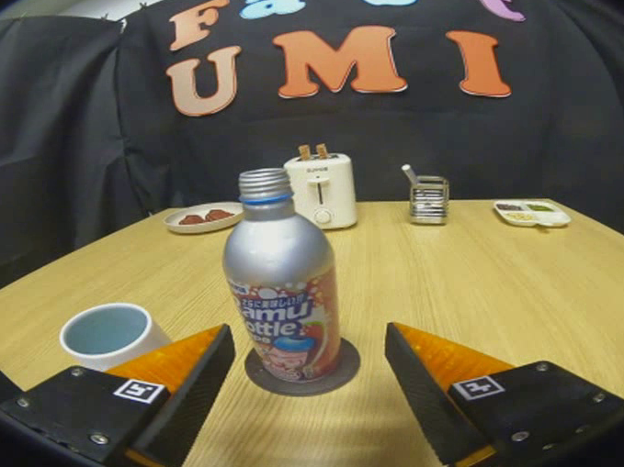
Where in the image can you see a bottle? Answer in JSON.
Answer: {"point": [283, 289]}
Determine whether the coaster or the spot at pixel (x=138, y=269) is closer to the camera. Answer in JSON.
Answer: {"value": "coaster"}
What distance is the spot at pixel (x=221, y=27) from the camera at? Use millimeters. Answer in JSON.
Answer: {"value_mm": 771}
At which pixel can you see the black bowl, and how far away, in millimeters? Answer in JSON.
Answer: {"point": null, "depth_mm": null}
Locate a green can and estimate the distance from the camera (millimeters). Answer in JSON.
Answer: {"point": null, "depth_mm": null}
